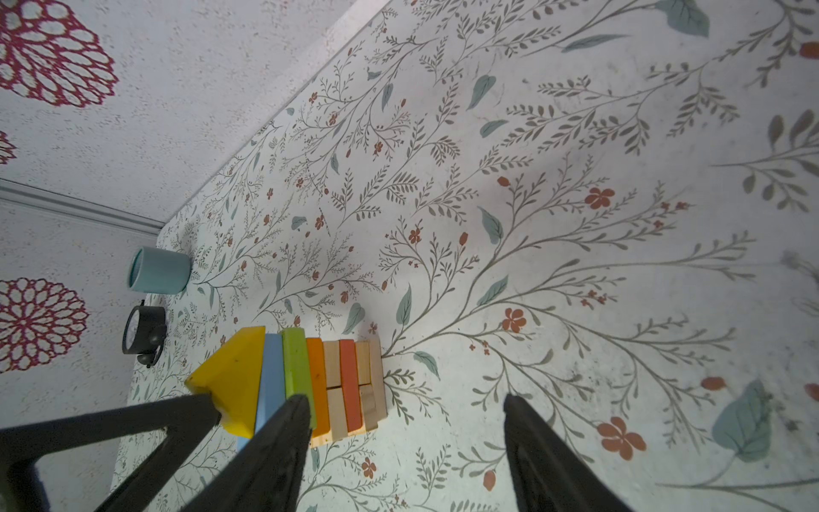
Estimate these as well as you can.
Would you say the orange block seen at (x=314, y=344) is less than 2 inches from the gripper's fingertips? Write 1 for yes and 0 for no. 0
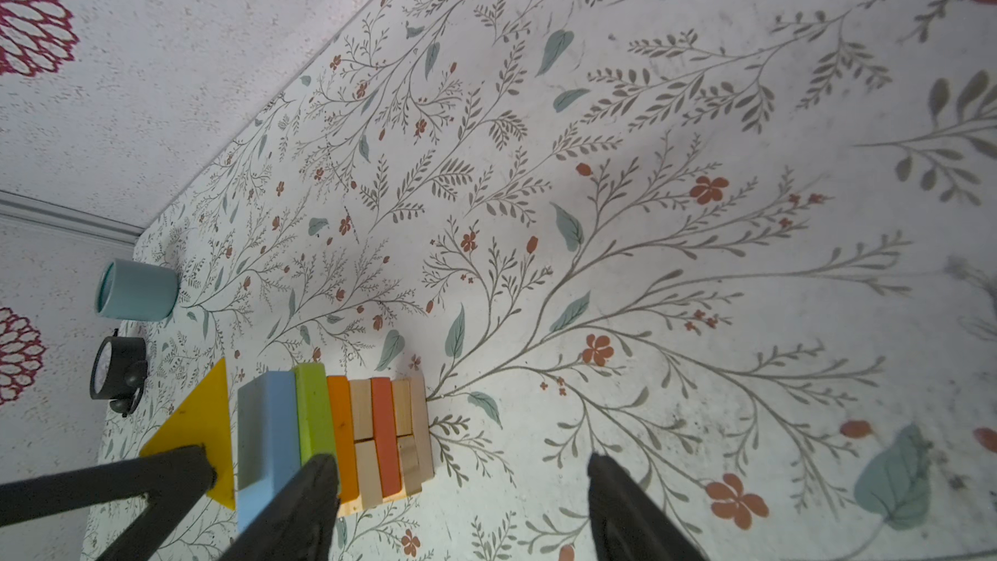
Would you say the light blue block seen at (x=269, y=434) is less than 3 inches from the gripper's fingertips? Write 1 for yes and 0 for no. 0
